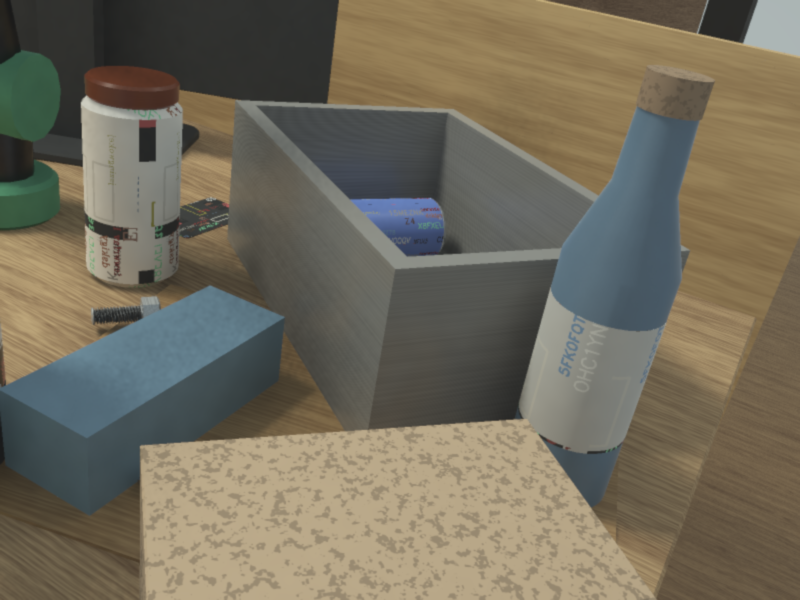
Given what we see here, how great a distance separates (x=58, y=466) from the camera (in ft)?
1.20

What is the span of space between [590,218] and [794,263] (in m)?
3.20

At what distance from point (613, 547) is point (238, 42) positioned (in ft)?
2.17

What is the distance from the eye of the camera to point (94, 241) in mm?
553

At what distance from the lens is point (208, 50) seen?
788mm

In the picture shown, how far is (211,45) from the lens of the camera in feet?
2.58

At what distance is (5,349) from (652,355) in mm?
381

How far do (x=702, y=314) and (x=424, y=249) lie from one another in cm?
25.5

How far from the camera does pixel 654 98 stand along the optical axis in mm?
342

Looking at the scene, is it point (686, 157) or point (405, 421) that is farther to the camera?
point (405, 421)

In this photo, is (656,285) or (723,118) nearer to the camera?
(656,285)

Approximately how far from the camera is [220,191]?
2.516 feet

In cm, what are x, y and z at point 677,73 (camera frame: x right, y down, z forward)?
(12.3, -10.0, 34.4)

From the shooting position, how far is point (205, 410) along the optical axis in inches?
16.83

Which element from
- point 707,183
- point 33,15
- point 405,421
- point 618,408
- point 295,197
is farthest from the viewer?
point 707,183

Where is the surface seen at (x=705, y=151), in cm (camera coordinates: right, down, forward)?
(32.9, -16.0, 83.6)

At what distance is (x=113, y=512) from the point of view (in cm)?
37.3
